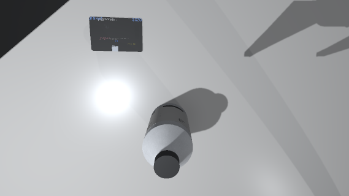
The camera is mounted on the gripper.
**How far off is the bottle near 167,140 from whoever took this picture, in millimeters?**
270mm from the camera.

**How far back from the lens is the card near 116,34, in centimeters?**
36.5cm or so.

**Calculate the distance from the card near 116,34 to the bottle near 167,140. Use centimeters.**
I get 20.6cm.

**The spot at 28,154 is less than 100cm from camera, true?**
yes

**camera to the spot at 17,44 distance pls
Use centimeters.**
37.0cm from the camera.

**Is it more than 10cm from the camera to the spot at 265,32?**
yes

